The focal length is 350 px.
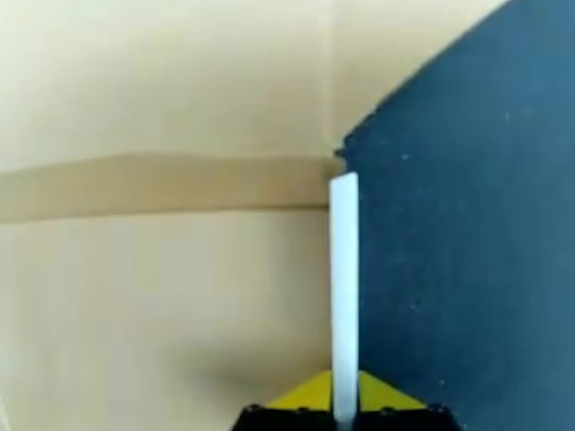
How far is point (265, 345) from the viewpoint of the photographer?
0.352ft

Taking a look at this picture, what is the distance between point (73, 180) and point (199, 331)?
8.2 cm

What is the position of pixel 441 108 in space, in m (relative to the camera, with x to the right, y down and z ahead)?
(0.052, -0.038, 0.108)

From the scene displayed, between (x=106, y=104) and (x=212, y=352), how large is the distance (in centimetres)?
10.7

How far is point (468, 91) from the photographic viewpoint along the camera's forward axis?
0.351ft

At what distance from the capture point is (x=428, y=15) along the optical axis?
0.367ft

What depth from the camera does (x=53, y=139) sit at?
130 millimetres

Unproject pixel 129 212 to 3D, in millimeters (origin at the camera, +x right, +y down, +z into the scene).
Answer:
(-59, -2, 119)

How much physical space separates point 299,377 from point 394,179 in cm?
7.2

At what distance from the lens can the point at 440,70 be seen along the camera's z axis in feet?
0.358

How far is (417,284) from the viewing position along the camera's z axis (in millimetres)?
103

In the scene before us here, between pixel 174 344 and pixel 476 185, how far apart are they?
0.386ft

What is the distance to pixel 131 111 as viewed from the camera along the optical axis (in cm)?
12.4

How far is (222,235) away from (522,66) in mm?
131

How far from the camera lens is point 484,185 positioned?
103mm

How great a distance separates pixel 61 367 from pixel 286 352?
10.3 cm

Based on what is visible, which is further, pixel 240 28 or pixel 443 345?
pixel 240 28

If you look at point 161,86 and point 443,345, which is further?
point 161,86

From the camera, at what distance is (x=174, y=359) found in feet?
0.364

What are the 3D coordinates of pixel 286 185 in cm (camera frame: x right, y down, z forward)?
(0.0, -1.0, 11.2)
